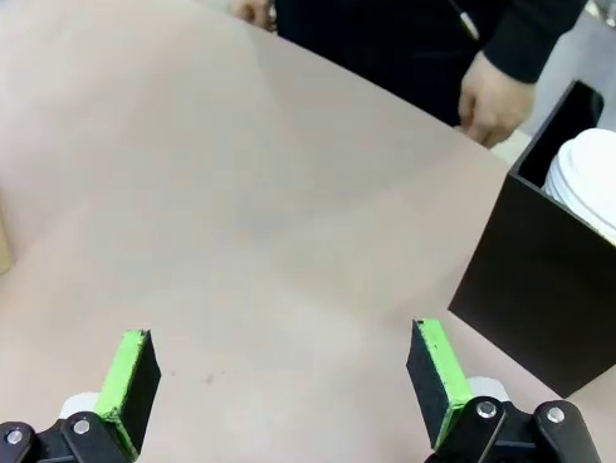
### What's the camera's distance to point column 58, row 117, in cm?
46.4 centimeters.

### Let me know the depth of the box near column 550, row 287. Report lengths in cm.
21.8 centimeters.

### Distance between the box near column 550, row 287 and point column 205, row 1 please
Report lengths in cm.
267.9 centimeters.

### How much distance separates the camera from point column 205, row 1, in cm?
240.6 centimeters.

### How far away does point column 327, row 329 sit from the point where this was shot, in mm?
310 millimeters.

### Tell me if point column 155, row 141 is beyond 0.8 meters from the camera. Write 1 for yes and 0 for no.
0

